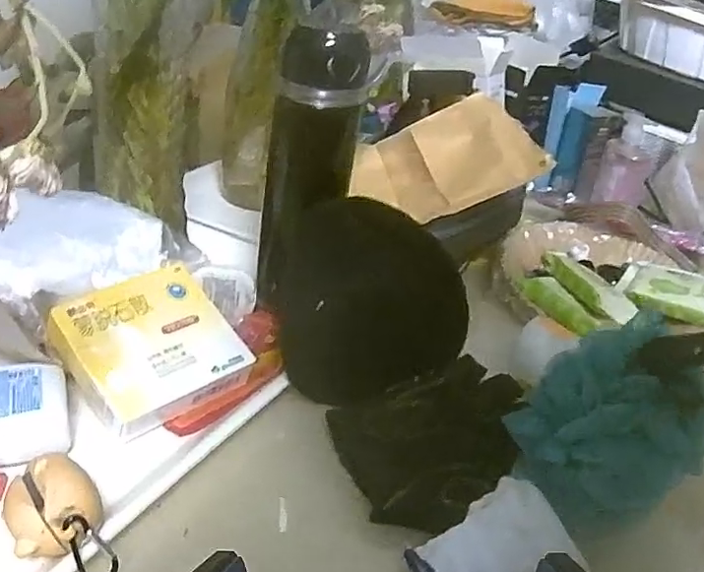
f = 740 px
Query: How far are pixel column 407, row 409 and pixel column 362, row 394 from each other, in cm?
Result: 3.5 cm
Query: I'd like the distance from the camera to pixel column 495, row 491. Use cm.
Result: 39.9 cm
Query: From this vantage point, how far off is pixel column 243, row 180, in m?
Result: 0.777 m
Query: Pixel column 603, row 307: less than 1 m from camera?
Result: Yes
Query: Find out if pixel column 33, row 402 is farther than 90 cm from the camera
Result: No
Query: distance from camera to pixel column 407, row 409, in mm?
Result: 476 mm
